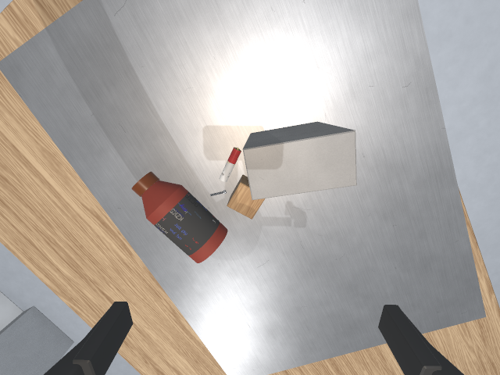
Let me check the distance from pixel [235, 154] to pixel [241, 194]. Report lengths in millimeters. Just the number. 49
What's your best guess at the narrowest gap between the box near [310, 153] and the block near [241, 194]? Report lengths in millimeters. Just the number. 18
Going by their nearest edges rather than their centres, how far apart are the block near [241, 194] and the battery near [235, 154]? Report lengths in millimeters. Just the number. 13
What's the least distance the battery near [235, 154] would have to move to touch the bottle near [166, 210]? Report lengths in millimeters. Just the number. 38
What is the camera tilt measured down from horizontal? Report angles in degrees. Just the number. 71
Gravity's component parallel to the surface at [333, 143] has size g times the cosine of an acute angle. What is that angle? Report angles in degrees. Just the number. 90
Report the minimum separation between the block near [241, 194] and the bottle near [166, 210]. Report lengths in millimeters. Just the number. 27
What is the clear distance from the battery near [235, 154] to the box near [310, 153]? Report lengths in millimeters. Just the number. 14
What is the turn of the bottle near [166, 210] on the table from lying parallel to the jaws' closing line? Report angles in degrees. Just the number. 48
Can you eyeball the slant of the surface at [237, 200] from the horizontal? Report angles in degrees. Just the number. 1
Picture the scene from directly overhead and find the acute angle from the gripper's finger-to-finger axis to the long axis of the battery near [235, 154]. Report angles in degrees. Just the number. 64
